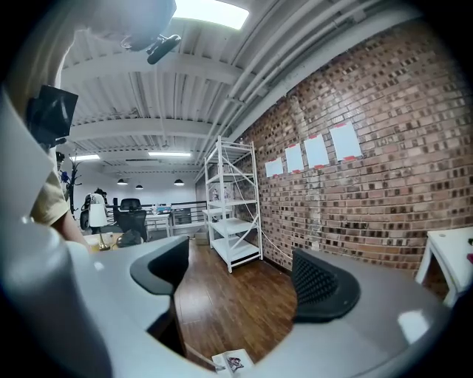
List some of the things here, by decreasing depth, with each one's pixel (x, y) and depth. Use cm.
- white desk: [211, 212], 233.2 cm
- white metal shelf: [228, 178], 189.8 cm
- white metal shelf: [234, 225], 187.0 cm
- white metal shelf: [244, 249], 176.6 cm
- white metal shelf: [219, 204], 165.8 cm
- white paper sheet: [273, 167], 145.5 cm
- white paper sheet: [295, 163], 115.7 cm
- white paper sheet: [315, 147], 93.3 cm

